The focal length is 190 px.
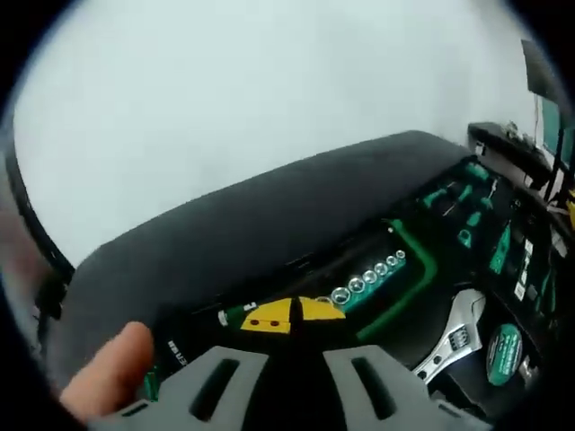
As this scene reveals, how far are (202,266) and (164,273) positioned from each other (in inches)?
2.31

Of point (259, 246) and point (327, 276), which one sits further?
point (259, 246)

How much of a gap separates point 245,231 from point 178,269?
0.307 ft

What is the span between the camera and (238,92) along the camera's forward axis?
0.286 m

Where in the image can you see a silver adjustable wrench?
(454, 336)

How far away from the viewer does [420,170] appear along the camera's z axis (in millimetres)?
253

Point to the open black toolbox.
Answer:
(269, 215)

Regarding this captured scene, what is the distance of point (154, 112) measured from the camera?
0.782ft

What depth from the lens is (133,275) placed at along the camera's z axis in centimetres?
19.0

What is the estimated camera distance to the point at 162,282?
0.169 metres

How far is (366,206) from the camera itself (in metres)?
0.204

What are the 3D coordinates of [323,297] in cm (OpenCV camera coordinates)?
(2.4, 6.1, 12.9)

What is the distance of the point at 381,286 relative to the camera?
0.126 meters

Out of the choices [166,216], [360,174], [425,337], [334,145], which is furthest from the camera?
[334,145]

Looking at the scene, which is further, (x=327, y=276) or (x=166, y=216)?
(x=166, y=216)

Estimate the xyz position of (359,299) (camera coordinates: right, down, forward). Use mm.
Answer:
(49, 61, 122)

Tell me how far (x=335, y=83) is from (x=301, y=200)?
303 millimetres

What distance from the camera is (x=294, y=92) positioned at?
32.6cm

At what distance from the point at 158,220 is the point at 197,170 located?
0.131 metres

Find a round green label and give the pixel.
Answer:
(503, 346)
